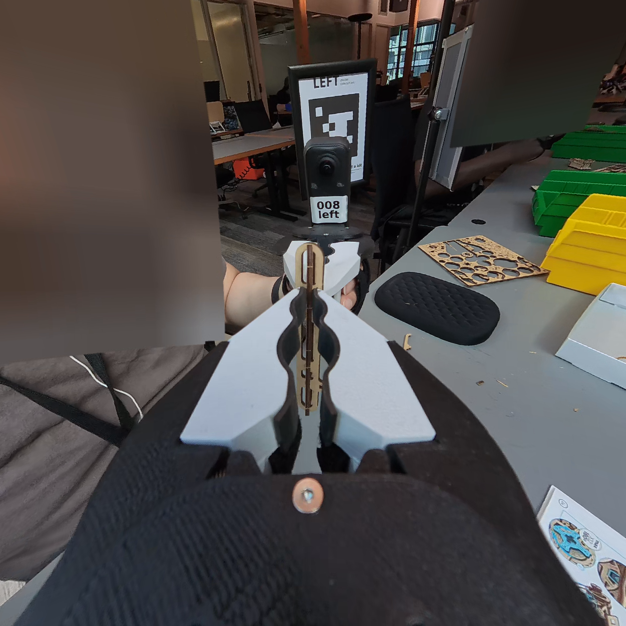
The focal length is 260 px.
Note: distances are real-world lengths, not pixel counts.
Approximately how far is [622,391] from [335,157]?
16.53 inches

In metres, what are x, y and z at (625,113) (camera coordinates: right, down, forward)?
(1.807, -1.156, 1.520)

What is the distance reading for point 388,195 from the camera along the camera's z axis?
1151mm

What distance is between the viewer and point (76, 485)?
234 millimetres

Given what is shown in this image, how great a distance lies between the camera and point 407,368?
84 mm

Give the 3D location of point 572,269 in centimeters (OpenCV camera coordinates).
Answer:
(43.0, -7.3, 43.5)

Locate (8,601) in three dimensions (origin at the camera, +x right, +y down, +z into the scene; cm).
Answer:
(-24.1, 22.8, 20.8)

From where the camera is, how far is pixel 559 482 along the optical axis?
0.244m

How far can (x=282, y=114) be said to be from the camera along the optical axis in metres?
4.310

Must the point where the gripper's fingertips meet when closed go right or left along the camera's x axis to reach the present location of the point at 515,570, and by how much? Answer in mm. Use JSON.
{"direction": "right", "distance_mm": 33}

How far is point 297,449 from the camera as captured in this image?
11.15 inches

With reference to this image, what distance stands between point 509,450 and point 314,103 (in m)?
0.824

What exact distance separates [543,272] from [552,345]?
0.199 m

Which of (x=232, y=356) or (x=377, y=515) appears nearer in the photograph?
(x=377, y=515)

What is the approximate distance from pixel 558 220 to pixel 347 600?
821 millimetres

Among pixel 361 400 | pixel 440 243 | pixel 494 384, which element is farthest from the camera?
pixel 440 243

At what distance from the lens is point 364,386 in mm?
78

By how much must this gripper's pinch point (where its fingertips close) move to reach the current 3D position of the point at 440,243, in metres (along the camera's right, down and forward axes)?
(0.299, -0.149, 0.460)

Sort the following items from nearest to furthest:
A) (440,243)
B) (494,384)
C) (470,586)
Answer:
(470,586) < (494,384) < (440,243)

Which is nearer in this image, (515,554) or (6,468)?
(515,554)

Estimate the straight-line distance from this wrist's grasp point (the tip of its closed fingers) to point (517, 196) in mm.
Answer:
1032

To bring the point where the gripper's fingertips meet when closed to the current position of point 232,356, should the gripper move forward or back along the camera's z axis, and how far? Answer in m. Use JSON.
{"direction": "back", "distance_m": 0.064}

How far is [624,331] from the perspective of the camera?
1.230ft

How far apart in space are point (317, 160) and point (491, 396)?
328mm

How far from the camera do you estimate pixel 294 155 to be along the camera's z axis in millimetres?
3095

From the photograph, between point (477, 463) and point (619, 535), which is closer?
point (477, 463)

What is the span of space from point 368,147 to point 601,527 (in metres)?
0.907
